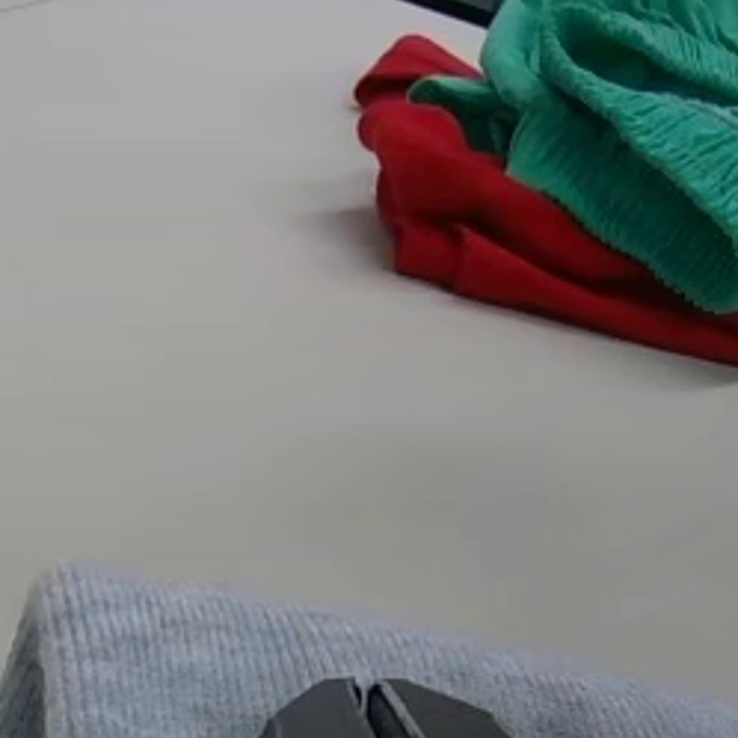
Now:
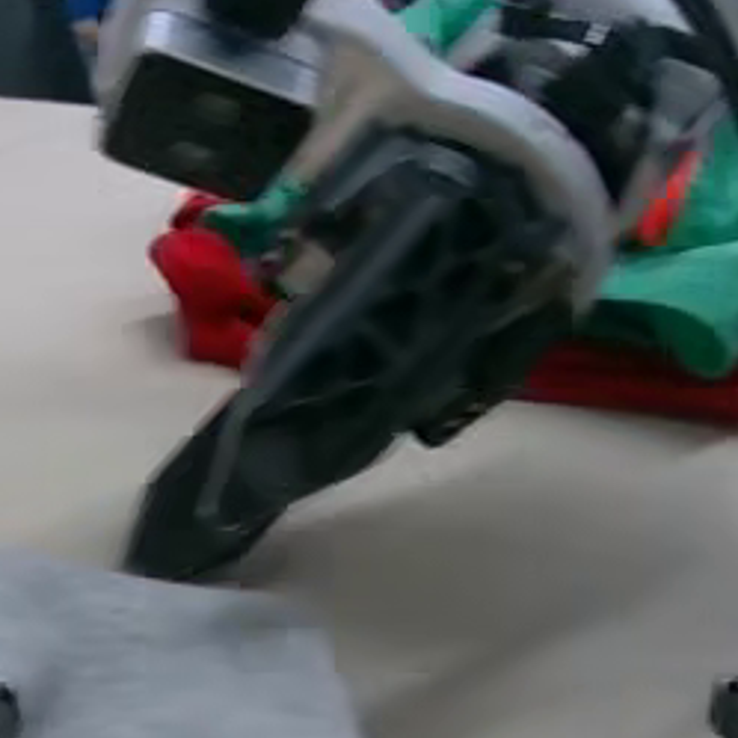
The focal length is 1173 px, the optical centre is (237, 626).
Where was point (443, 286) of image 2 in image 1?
moved
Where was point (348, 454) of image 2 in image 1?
moved
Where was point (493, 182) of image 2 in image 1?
moved
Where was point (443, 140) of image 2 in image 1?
moved
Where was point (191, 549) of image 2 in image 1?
moved
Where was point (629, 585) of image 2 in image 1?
out of view
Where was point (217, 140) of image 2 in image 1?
moved
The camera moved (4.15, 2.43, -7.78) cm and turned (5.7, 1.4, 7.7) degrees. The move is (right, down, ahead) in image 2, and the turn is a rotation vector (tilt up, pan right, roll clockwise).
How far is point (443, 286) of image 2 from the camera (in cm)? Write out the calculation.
In image 1: it moved, so can't triangulate
Estimated depth ~ 22.3 cm
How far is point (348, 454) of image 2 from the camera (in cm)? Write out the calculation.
In image 1: it moved, so can't triangulate
Estimated depth ~ 22.9 cm
